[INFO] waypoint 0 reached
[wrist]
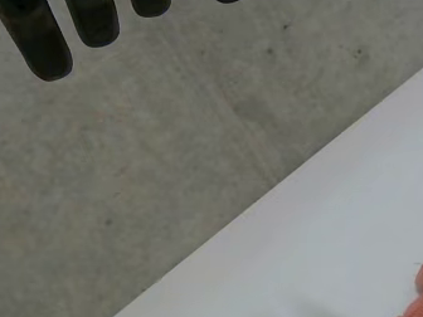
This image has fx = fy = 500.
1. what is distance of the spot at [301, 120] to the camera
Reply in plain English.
Its depth is about 0.690 meters.
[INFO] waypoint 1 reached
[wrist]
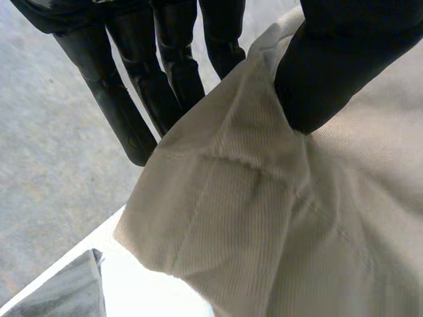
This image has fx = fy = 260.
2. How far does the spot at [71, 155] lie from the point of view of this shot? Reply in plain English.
Close to 0.581 meters.
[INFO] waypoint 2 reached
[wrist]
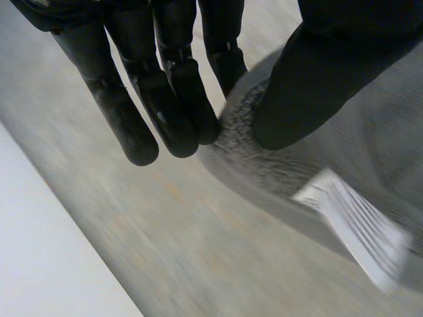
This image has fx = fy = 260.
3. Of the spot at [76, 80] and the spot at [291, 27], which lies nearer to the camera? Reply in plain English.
The spot at [291, 27], I think.
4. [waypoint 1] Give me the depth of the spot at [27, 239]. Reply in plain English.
Close to 0.564 meters.
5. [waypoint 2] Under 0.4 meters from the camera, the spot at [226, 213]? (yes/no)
no
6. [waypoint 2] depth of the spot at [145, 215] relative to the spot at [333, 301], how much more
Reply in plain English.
It's 0.137 meters deeper.
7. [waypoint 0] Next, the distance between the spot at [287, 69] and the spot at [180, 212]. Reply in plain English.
I get 0.243 meters.
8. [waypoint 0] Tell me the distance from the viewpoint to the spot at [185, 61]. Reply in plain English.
I'd say 0.652 meters.
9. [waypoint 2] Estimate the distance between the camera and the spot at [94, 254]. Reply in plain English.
0.588 meters or so.
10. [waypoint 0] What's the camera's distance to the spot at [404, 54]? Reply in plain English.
That's 0.724 meters.
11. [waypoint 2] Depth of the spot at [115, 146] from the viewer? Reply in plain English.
Approximately 0.653 meters.
